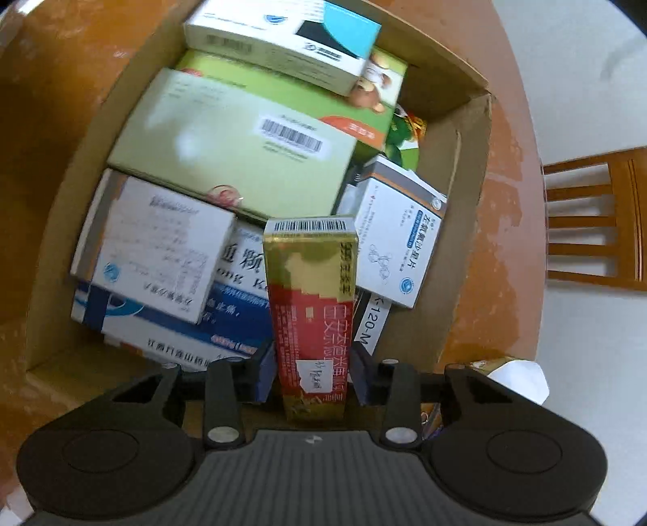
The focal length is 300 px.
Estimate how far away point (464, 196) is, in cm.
17.5
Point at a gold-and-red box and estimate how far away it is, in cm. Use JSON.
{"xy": [311, 307], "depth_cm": 11.8}
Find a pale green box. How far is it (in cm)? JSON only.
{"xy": [227, 137], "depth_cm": 14.3}
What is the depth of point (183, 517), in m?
0.03
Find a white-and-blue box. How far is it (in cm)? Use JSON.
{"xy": [400, 242], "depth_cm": 17.8}
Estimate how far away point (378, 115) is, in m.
0.17
